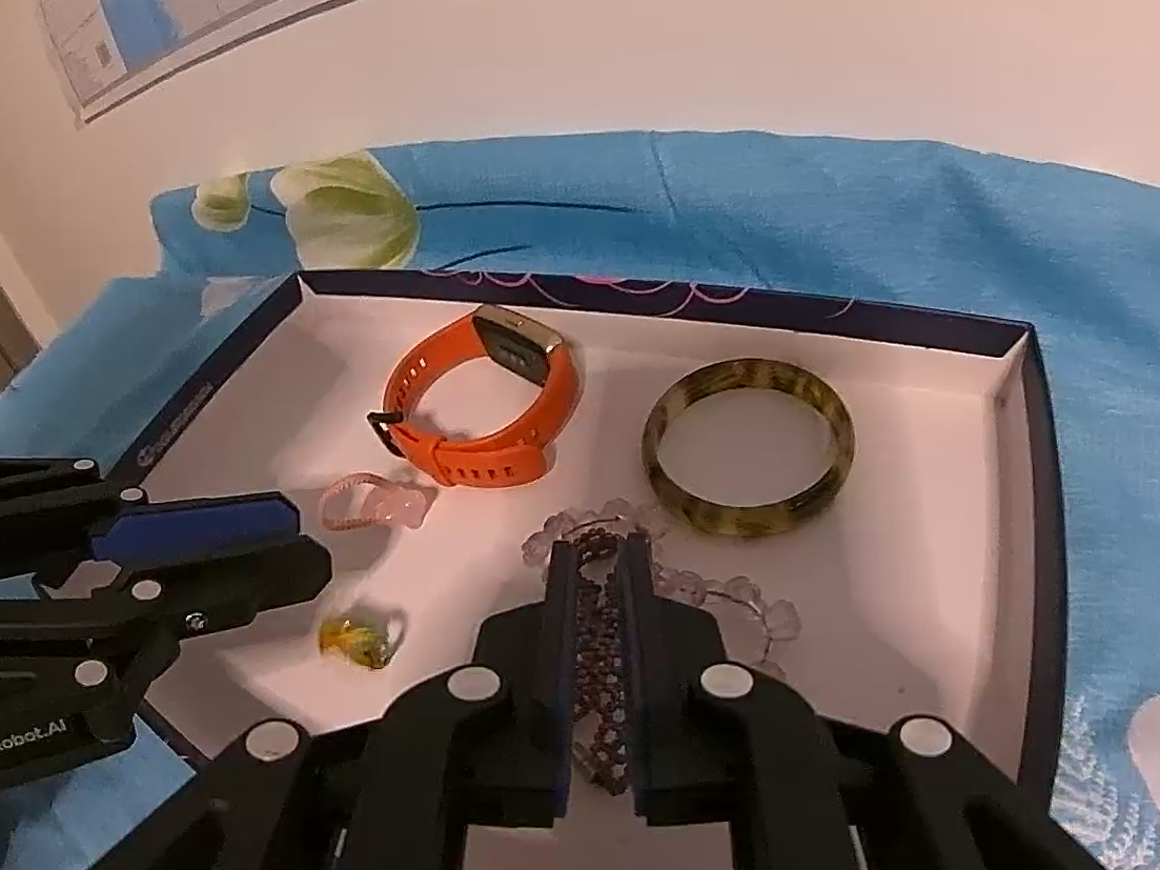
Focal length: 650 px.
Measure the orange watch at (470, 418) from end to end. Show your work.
True span ≈ 6.1 cm
Edge pixels: (435, 479), (529, 318)
Apparent span = √((529 − 435)² + (479 − 318)²) = 186 px
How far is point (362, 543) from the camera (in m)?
0.191
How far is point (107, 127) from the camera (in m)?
0.442
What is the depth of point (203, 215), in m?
0.423
